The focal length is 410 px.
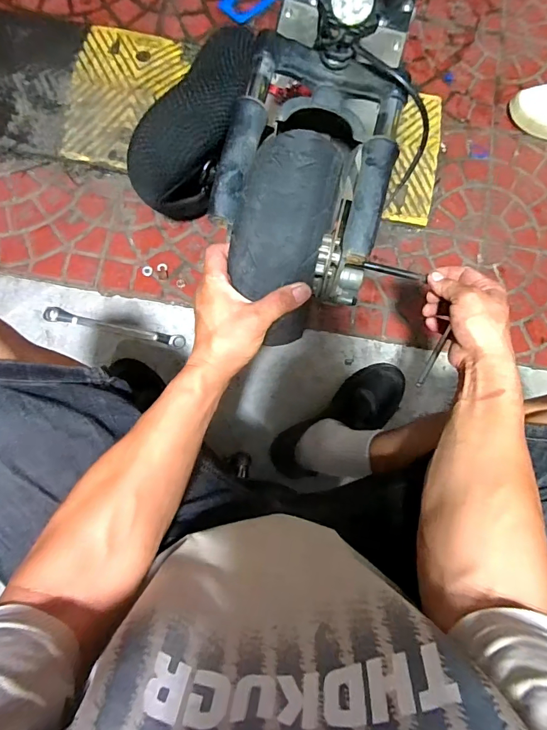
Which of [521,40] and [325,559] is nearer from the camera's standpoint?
[325,559]

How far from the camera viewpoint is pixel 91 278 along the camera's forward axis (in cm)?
76.8

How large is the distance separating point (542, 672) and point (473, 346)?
284 millimetres

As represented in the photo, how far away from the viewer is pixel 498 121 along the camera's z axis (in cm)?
87.0

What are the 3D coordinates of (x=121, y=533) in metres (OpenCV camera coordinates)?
(-0.127, 0.141, 0.340)

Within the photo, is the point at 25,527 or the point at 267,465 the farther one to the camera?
the point at 267,465

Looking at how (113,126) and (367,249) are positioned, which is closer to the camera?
(367,249)

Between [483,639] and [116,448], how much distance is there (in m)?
0.32

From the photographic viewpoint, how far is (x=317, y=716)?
25.5 cm

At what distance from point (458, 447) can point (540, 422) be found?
93 millimetres

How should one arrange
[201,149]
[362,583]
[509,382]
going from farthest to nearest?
[201,149], [509,382], [362,583]

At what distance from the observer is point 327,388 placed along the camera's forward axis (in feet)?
2.59

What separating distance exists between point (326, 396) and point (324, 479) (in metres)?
0.16

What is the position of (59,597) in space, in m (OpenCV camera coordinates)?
(-0.162, 0.175, 0.307)

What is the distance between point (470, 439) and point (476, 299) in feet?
0.50

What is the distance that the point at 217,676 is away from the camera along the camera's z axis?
27.8cm

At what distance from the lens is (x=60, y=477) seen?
355mm

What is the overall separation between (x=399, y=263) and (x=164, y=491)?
2.185 ft

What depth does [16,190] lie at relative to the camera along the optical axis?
78.8 cm

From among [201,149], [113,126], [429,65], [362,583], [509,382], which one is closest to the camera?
[362,583]

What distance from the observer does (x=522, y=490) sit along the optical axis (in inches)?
14.13

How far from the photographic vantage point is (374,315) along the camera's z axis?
0.80m

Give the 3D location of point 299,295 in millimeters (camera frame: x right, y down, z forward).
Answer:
(27, -70, 409)
